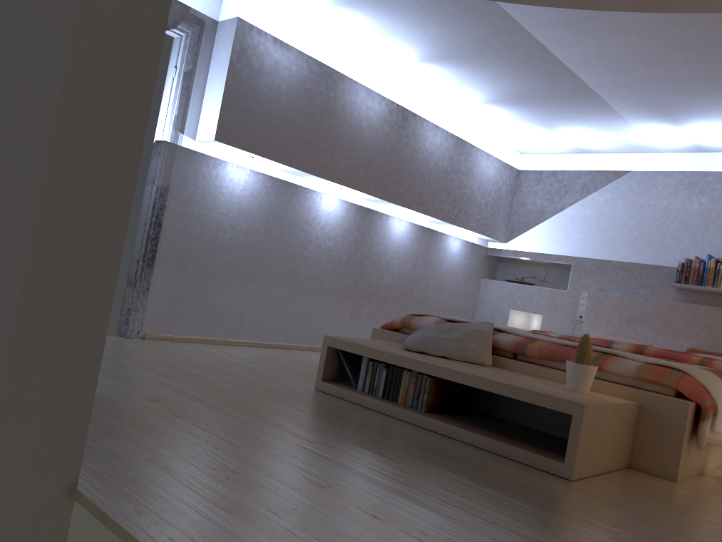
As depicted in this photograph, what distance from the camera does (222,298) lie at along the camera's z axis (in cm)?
460

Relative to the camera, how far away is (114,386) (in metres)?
2.66

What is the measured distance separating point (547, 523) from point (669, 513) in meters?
0.66

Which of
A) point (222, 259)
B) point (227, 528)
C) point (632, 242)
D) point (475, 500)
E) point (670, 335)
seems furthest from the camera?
point (632, 242)

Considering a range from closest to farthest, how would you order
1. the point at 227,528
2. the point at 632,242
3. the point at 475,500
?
the point at 227,528
the point at 475,500
the point at 632,242

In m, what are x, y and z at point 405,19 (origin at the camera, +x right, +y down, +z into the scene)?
(0.29, -1.65, 4.15)

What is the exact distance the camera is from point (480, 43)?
14.1 feet

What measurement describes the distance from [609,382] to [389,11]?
2.63 meters

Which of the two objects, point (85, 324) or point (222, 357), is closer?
point (85, 324)

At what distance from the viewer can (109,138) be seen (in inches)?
58.9

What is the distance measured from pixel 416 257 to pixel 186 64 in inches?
115

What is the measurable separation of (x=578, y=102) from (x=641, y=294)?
2.01 metres

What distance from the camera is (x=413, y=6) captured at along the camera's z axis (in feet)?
12.9

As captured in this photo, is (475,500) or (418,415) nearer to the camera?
(475,500)

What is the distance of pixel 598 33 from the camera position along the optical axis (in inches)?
151

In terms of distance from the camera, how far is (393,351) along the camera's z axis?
10.8 feet

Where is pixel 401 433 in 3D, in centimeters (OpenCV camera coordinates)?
(18, 71, 279)

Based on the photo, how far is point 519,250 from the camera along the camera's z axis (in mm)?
6871

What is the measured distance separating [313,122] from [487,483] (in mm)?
3233

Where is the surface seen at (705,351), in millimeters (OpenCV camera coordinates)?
(2934, 688, 5377)

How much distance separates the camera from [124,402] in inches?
95.5

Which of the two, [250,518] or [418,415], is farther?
[418,415]

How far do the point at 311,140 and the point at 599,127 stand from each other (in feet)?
8.67
